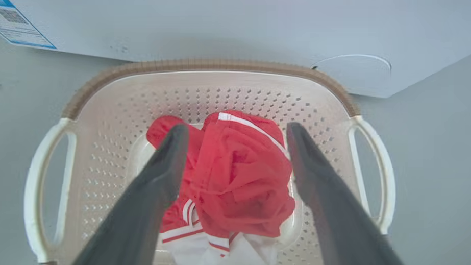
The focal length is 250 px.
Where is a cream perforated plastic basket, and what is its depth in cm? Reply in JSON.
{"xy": [187, 89], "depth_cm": 29.1}
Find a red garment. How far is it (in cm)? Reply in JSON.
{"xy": [237, 172], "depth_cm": 25.4}
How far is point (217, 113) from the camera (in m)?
0.341
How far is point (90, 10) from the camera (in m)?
0.272
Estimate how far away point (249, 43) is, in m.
0.303
